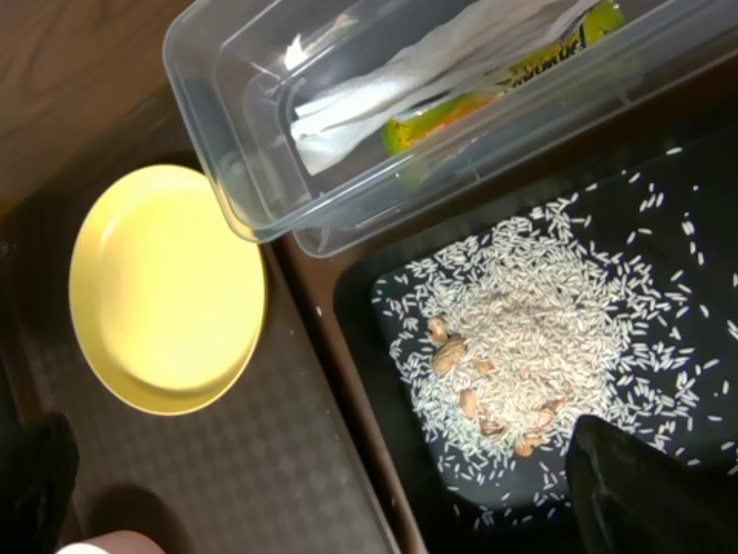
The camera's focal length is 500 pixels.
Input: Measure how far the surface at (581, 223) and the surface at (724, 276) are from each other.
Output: The distance is about 6.9 cm.
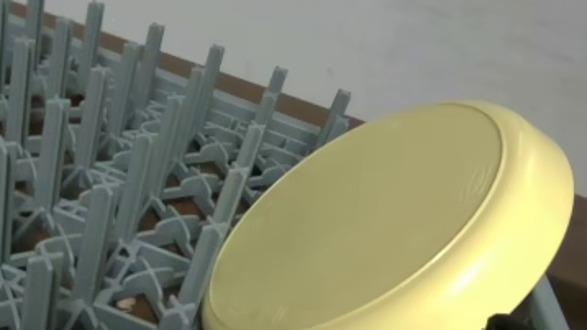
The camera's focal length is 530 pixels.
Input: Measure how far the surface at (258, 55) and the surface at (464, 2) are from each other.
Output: The distance is about 22.3 cm.
